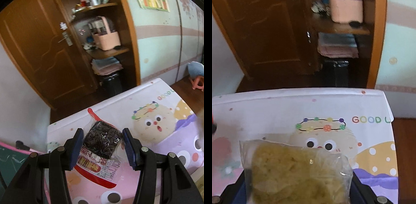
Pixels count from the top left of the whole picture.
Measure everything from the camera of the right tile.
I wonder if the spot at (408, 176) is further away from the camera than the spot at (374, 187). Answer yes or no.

yes

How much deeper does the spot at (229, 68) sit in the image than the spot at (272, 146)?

approx. 1228 millimeters

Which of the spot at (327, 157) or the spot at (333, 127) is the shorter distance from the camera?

the spot at (327, 157)

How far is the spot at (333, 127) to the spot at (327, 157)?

approx. 274 millimeters

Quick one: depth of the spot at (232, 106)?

approx. 461 millimeters

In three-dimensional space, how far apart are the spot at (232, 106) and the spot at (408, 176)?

approx. 1159 millimeters

